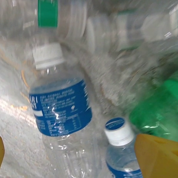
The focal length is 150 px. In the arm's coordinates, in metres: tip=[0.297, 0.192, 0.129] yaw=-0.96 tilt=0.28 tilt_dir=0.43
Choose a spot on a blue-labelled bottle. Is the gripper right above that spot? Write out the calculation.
Blue-labelled bottle: at (60, 108)
Where the gripper would land: (66, 114)
Error right in the image: about -0.006 m
Error up in the image: about 0.007 m
Image right, in the arm's axes = (cos(yaw), sin(yaw)) = (cos(-0.96), sin(-0.96)) = (0.574, -0.819)
Image up, in the arm's axes = (-sin(yaw), cos(yaw)) = (0.819, 0.574)
Move = error right * image right + error up * image up = -0.006 * (0.574, -0.819) + 0.007 * (0.819, 0.574) = (0.002, 0.009) m
New position = tip + move = (0.297, 0.192) + (0.002, 0.009) = (0.299, 0.201) m
Distance to move = sqrt(0.002^2 + 0.009^2) = 0.009 m
Lined up (within 0.02 m)? 0.009 < 0.02, so yes
